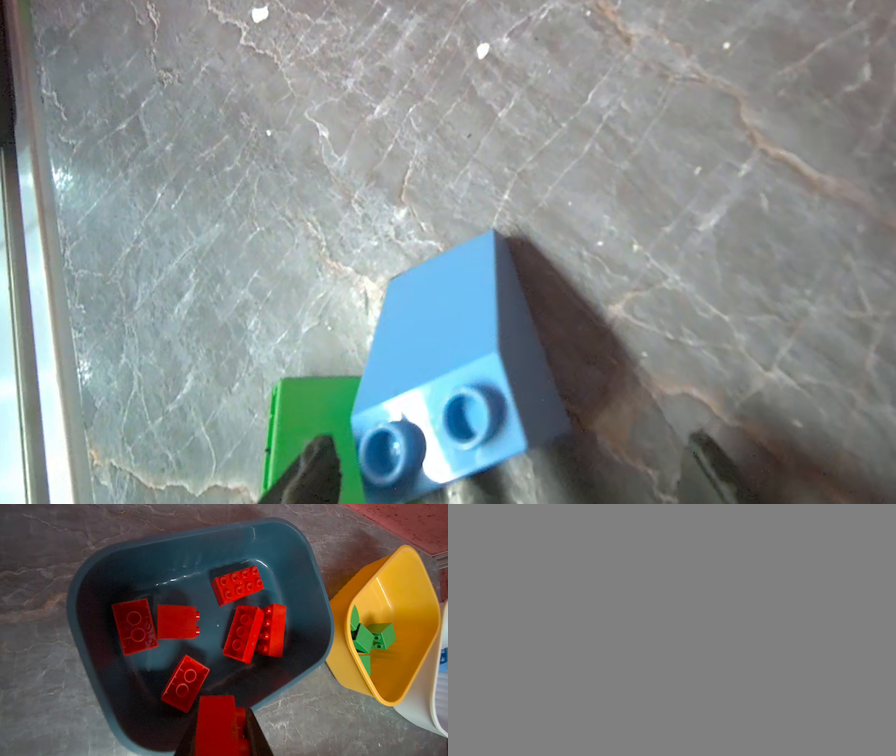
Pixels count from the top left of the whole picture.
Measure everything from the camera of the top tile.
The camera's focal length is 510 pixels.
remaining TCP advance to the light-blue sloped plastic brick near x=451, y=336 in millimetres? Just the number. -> 15
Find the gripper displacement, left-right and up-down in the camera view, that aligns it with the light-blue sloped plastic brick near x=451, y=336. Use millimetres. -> left 8, up 17
